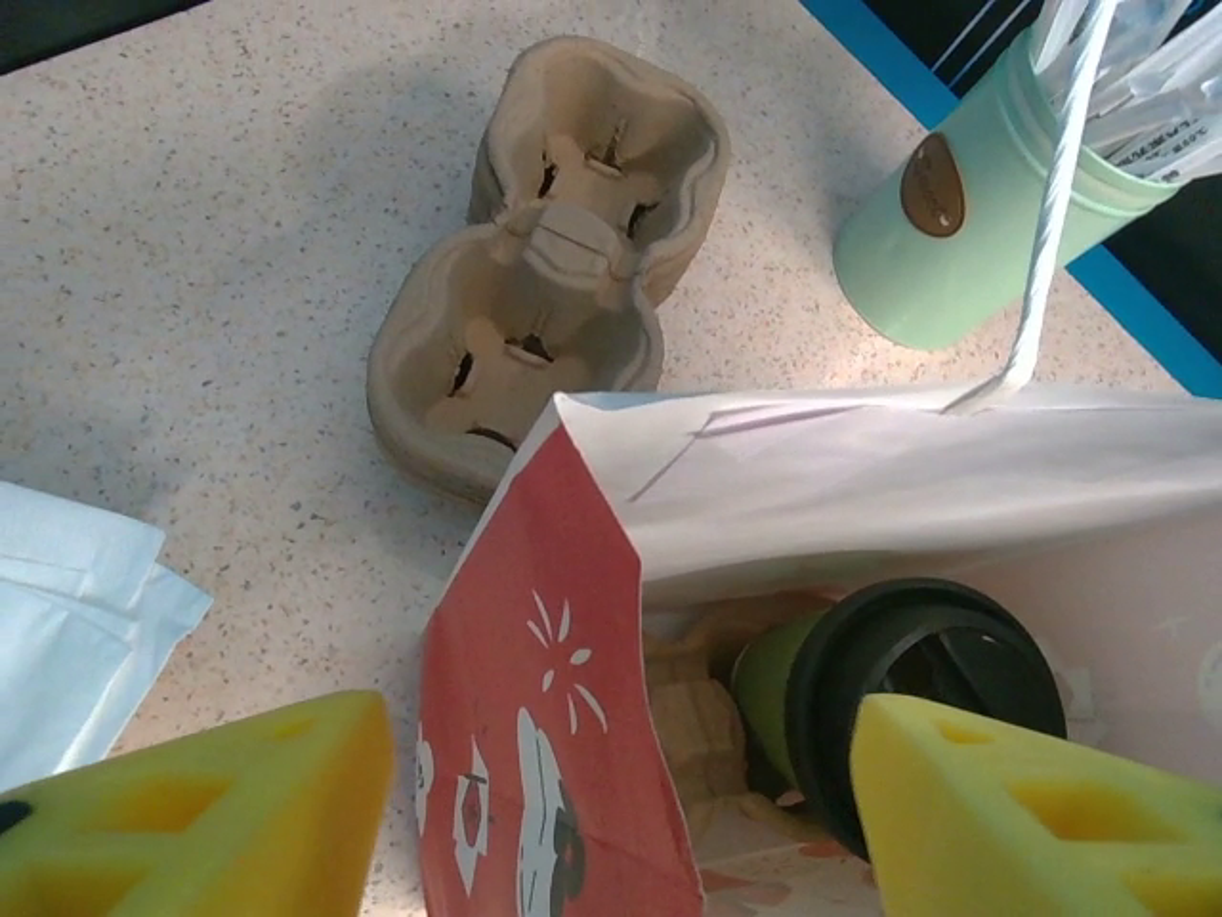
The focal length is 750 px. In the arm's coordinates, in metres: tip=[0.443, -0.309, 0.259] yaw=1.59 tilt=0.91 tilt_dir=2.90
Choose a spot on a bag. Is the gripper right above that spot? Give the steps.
Bag: pixel (846, 501)
Going straight down, the gripper lands at: (620, 730)
Gap right in the image ≈ 0.062 m
Gap up in the image ≈ 0.049 m
Image right, in the arm's axes = (cos(yaw), sin(yaw)) = (cos(1.59), sin(1.59)) = (-0.019, 1.000)
Image up, in the arm's axes = (-sin(yaw), cos(yaw)) = (-1.000, -0.019)
Move = gap right × image right + gap up × image up = 0.062 × (-0.019, 1.000) + 0.049 × (-1.000, -0.019) = (-0.050, 0.061) m
New position = tip + move = (0.443, -0.309) + (-0.050, 0.061) = (0.393, -0.248) m
Length of the move = √((-0.050)² + 0.061²) = 0.079 m
Lined up (within 0.02 m)? 0.079 ≥ 0.02, so no
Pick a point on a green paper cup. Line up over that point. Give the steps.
Green paper cup: pixel (930, 256)
Going straight down, the gripper lands at: (620, 730)
Gap right in the image ≈ 0.232 m
Gap up in the image ≈ 0.254 m
Image right, in the arm's axes = (cos(yaw), sin(yaw)) = (cos(1.59), sin(1.59)) = (-0.019, 1.000)
Image up, in the arm's axes = (-sin(yaw), cos(yaw)) = (-1.000, -0.019)
Move = gap right × image right + gap up × image up = 0.232 × (-0.019, 1.000) + 0.254 × (-1.000, -0.019) = (-0.258, 0.227) m
New position = tip + move = (0.443, -0.309) + (-0.258, 0.227) = (0.185, -0.082) m
Length of the move = √((-0.258)² + 0.227²) = 0.344 m
Already lined up (within 0.02 m)? 0.344 ≥ 0.02, so no
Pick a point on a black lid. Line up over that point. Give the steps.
Black lid: pixel (923, 639)
Going straight down, the gripper lands at: (620, 730)
Gap right in the image ≈ 0.124 m
Gap up in the image ≈ 0.032 m
Image right, in the arm's axes = (cos(yaw), sin(yaw)) = (cos(1.59), sin(1.59)) = (-0.019, 1.000)
Image up, in the arm's axes = (-sin(yaw), cos(yaw)) = (-1.000, -0.019)
Move = gap right × image right + gap up × image up = 0.124 × (-0.019, 1.000) + 0.032 × (-1.000, -0.019) = (-0.034, 0.123) m
New position = tip + move = (0.443, -0.309) + (-0.034, 0.123) = (0.409, -0.186) m
Length of the move = √((-0.034)² + 0.123²) = 0.128 m
Already lined up (within 0.02 m)? 0.128 ≥ 0.02, so no
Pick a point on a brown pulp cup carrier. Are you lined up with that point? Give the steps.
Brown pulp cup carrier: pixel (604, 153)
Going straight down, the gripper lands at: (620, 730)
Gap right in the image ≈ 0.046 m (as if seen from straight overhead; perspective puts the point's pixel left of the landing spot)
Gap up in the image ≈ 0.272 m
Image right, in the arm's axes = (cos(yaw), sin(yaw)) = (cos(1.59), sin(1.59)) = (-0.019, 1.000)
Image up, in the arm's axes = (-sin(yaw), cos(yaw)) = (-1.000, -0.019)
Move = gap right × image right + gap up × image up = 0.046 × (-0.019, 1.000) + 0.272 × (-1.000, -0.019) = (-0.273, 0.041) m
New position = tip + move = (0.443, -0.309) + (-0.273, 0.041) = (0.170, -0.268) m
Length of the move = √((-0.273)² + 0.041²) = 0.276 m
Lined up (within 0.02 m)? 0.276 ≥ 0.02, so no
